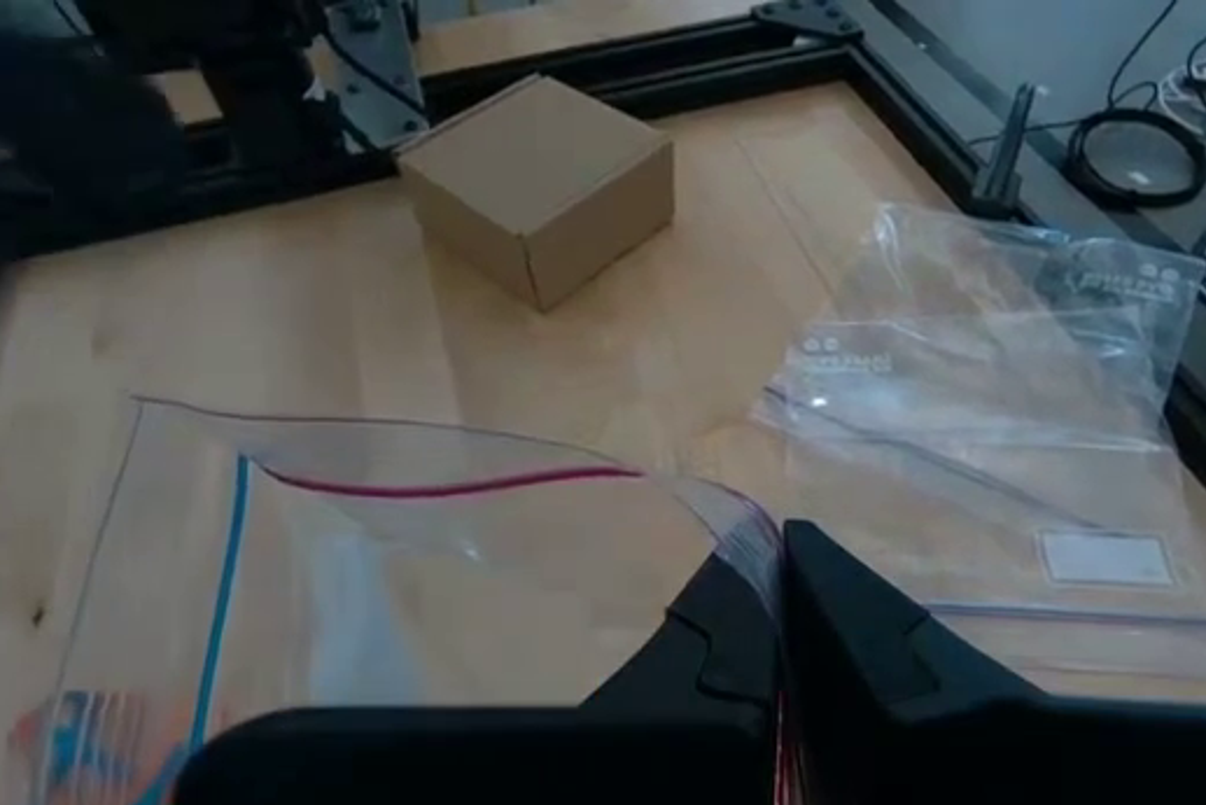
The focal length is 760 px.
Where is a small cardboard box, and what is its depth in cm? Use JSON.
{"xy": [535, 180], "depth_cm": 38.0}
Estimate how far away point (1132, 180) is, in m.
1.620
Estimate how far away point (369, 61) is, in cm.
50.2
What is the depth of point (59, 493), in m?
0.336
